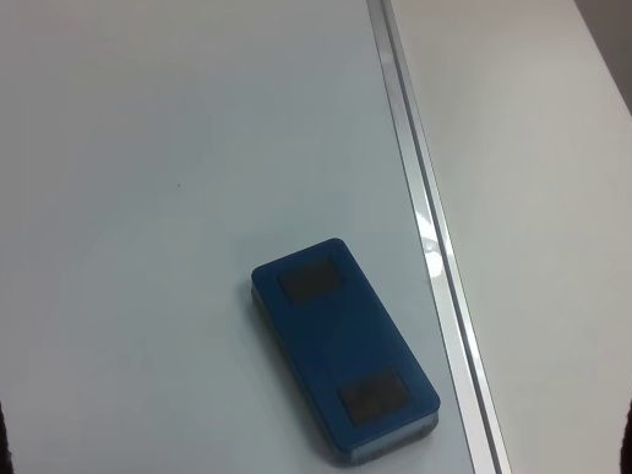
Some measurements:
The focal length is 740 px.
Please tell me the depth of the point at (272, 377) as seen from the camera. Report lengths in centimeters. Answer in JSON.
Answer: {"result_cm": 38.5}
Does the photo show an eraser? Answer in JSON.
Answer: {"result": true}
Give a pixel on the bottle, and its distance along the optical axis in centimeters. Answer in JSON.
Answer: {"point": null, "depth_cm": null}
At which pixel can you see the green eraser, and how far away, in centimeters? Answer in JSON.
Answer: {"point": null, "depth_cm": null}
